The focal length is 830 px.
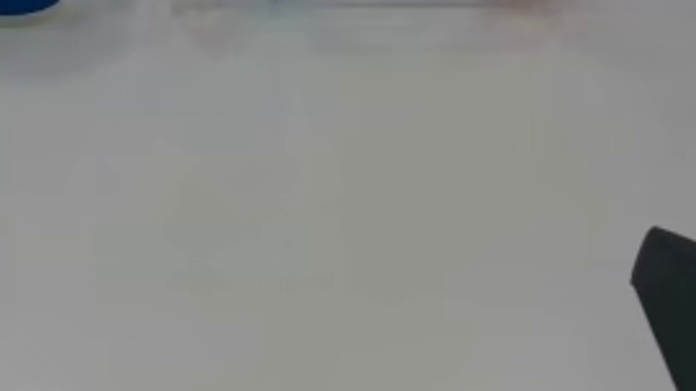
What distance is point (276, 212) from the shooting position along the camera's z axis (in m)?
0.36

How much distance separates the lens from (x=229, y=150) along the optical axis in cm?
39.5

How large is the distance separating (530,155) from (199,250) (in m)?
0.17

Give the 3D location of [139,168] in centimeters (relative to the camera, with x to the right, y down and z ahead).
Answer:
(-9.6, -1.2, 37.8)

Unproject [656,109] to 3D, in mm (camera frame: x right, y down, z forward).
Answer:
(155, -42, 451)

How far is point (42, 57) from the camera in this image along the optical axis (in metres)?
0.45

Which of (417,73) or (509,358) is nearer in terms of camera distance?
(509,358)

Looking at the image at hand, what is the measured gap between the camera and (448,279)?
0.34m

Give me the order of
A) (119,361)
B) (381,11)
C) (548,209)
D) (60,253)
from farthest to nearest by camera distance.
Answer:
(381,11) → (548,209) → (60,253) → (119,361)

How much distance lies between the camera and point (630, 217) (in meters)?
0.38

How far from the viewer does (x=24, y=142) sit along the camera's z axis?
0.39 meters

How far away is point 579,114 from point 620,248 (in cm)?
10.3

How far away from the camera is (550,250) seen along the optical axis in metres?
0.35

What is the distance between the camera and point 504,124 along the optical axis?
0.43 meters

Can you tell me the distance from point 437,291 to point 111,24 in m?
0.27

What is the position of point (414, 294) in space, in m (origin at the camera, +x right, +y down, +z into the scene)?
(0.025, 0.039, 0.327)

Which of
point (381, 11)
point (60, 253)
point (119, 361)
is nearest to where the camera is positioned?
point (119, 361)

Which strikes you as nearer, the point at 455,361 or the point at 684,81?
the point at 455,361

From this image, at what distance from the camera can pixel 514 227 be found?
36.5 centimetres

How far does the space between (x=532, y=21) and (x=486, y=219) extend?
198 millimetres

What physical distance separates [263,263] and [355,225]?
1.85 inches

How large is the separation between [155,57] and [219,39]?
0.134 ft
